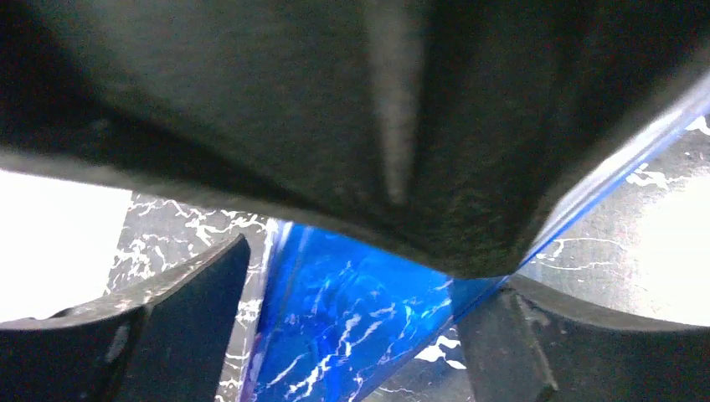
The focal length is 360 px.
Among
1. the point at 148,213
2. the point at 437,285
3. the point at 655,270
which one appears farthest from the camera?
the point at 148,213

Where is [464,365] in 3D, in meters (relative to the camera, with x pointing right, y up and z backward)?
(0.030, -0.042, -0.094)

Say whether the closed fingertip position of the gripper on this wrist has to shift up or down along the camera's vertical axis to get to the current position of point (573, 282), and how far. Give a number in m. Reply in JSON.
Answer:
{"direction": "down", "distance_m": 0.034}

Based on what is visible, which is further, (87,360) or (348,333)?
(348,333)

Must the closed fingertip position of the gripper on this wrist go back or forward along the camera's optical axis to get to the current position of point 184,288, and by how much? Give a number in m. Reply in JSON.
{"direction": "back", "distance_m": 0.065}

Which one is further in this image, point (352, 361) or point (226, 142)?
point (352, 361)

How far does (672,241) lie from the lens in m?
0.219

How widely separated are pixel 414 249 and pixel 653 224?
24.5 centimetres

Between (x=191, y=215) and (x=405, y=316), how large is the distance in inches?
17.49

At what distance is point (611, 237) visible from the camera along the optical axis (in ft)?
0.772

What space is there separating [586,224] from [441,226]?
0.788 ft

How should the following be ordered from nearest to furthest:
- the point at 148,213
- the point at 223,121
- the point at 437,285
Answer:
the point at 223,121 → the point at 437,285 → the point at 148,213

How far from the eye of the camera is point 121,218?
58.4 cm

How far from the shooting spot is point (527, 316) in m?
0.075

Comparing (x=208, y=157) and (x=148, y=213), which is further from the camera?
(x=148, y=213)

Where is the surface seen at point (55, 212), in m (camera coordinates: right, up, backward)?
(-0.437, -0.012, -0.533)

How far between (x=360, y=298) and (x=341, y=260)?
1.4 cm

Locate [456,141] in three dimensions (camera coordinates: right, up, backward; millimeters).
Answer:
(13, 8, -44)

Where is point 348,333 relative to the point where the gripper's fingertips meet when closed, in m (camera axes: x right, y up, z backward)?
(0.002, -0.021, 0.042)

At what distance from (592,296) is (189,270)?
24.6cm

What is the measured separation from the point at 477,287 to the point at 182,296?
0.236ft

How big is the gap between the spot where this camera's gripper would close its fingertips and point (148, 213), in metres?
0.496

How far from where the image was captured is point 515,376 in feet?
0.220

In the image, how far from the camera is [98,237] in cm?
57.6

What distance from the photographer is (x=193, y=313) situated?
0.077 m

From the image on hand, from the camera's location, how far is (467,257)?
0.209ft

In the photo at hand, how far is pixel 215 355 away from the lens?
90 mm
